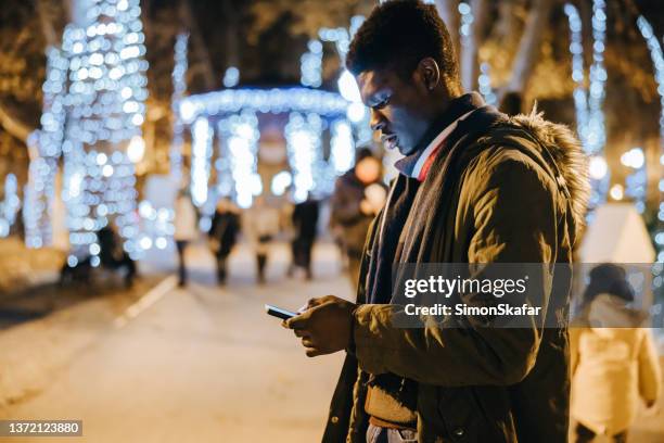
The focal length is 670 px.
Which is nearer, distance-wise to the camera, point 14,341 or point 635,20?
point 14,341

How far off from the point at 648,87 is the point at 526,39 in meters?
2.74

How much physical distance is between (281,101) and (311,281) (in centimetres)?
1248

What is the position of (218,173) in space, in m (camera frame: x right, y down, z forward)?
(-5.13, -2.18, 30.41)

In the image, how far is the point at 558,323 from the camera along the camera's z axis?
5.85ft

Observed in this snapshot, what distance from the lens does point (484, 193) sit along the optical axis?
5.21ft

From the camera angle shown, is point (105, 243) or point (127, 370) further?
point (105, 243)

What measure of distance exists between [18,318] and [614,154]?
33.8 metres

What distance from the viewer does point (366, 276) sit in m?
2.23

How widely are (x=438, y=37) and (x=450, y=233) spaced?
561mm

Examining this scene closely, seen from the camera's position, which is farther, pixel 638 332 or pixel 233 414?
pixel 233 414

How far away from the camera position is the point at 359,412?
1992 mm

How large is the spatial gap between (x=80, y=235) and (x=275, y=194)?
16.0 metres

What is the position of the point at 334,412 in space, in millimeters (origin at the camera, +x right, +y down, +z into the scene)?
(9, 598, 2111)

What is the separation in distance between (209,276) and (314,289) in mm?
3181

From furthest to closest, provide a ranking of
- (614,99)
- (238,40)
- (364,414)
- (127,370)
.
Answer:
(238,40) > (614,99) > (127,370) > (364,414)

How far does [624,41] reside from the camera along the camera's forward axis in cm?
1527

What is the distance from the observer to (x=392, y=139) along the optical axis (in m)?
1.96

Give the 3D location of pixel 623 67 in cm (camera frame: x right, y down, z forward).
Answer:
(604, -318, 1394)

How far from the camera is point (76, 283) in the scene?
12.1m

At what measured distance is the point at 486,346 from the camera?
1.56 meters

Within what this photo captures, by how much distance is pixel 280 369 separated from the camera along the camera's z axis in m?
7.05

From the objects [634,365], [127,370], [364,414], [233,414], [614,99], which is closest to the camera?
[364,414]
